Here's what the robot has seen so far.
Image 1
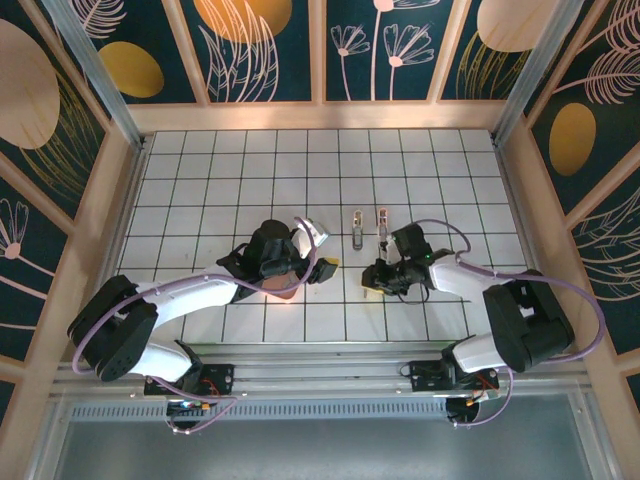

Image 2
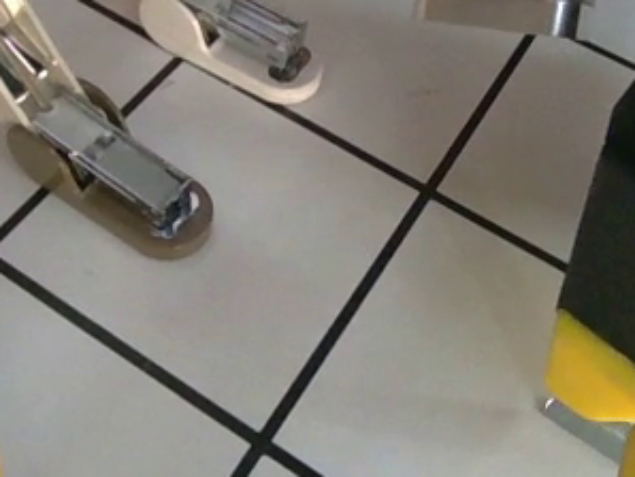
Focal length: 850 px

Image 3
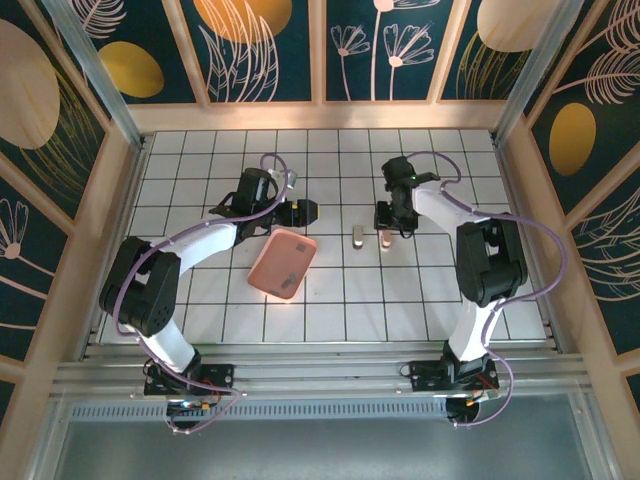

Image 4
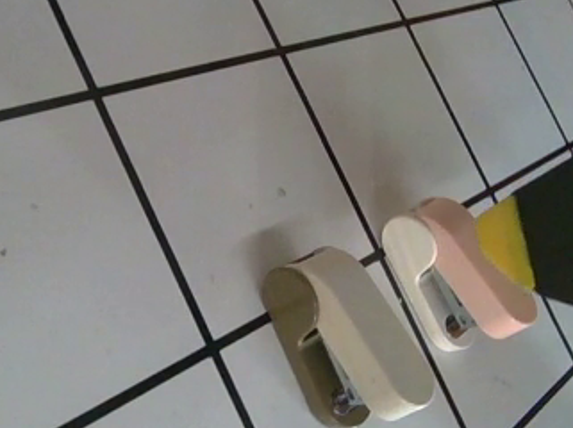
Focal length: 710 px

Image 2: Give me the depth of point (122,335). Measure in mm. 242
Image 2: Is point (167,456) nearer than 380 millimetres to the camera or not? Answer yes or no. Yes.
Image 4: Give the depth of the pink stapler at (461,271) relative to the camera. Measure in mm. 297
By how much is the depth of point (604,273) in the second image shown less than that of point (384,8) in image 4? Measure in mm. 194
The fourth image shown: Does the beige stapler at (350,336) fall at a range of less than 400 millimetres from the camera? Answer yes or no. Yes.
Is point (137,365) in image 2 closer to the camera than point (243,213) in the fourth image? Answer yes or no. Yes.
